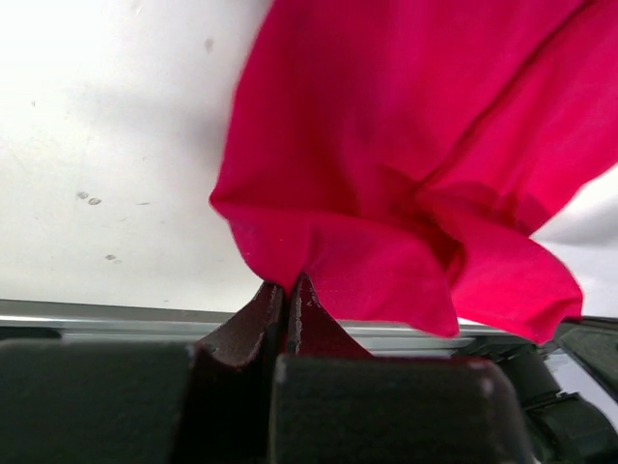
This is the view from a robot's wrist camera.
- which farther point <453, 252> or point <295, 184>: Point <453, 252>
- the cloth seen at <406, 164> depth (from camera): 18cm
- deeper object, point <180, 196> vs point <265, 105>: Point <180, 196>
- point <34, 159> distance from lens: 14cm
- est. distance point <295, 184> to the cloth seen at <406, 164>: 6cm
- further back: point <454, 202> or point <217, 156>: Point <454, 202>
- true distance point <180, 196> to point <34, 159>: 6cm
